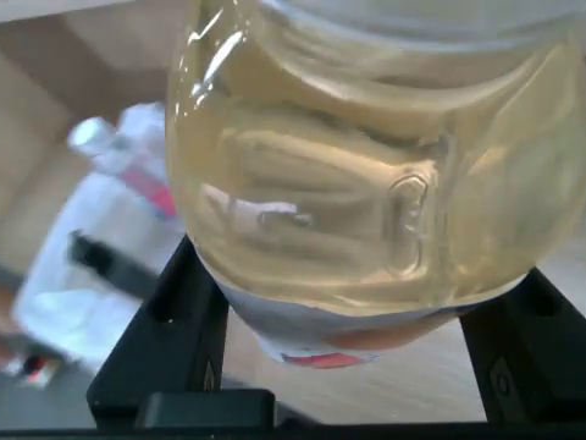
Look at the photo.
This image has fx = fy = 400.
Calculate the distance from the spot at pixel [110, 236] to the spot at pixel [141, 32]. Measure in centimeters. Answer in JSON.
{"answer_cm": 35.8}

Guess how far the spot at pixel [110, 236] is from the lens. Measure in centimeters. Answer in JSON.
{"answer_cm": 53.9}

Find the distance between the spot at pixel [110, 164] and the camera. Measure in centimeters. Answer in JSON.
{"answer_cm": 45.3}

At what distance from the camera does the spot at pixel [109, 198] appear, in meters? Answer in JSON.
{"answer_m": 0.524}

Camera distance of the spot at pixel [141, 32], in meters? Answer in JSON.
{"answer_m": 0.664}

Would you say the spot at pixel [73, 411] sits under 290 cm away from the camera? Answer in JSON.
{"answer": true}

